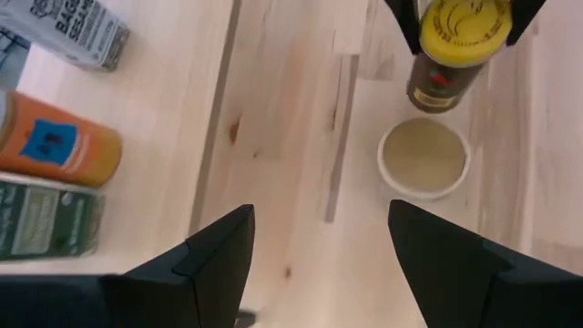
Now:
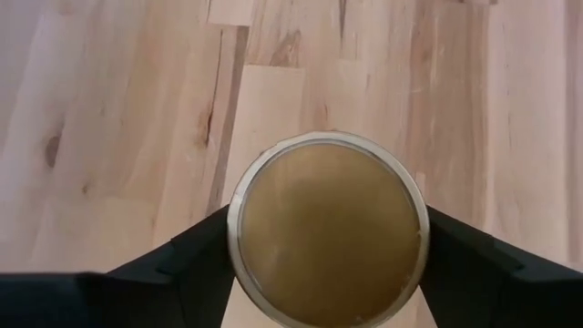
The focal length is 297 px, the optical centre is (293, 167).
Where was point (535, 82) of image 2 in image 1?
[568, 85]
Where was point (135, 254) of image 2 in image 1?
[287, 195]
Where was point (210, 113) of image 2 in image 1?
[335, 109]
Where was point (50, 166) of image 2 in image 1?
[232, 141]
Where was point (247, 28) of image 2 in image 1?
[358, 56]
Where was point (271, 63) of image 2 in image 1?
[374, 77]
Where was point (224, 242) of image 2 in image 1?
on the gripper
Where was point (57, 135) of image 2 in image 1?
[237, 123]
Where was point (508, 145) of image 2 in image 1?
[546, 128]
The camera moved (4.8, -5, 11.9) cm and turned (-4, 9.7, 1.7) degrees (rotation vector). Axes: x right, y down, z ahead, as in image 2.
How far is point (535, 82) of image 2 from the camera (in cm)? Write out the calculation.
Same point in image 1: (568, 85)
Lens distortion: small
Without the rotation = (568, 85) rotated by (4, -9.7, -1.7) degrees = (489, 67)
Parallax in x = 489 - 535 = -46 px
Pixels from centre = 489 - 293 = 196 px
Depth = (focal length · move right - pixels from centre · move ahead) / parallax = (297 · 4.8 - 196 · 11.9) / (-46) = (1425.6 - 2332.4) / (-46) = -906.8 / (-46) = 19.7 cm
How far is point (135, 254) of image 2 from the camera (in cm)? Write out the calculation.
Same point in image 1: (287, 195)
Lens distortion: small
Without the rotation = (287, 195) rotated by (4, -9.7, -1.7) degrees = (237, 175)
Parallax in x = 237 - 135 = 102 px
Pixels from centre = 237 - 293 = -56 px
Depth = (focal length · move right - pixels from centre · move ahead) / parallax = (297 · 4.8 - (-56) · 11.9) / 102 = (1425.6 - (-666.4)) / 102 = 2092 / 102 = 20.5 cm
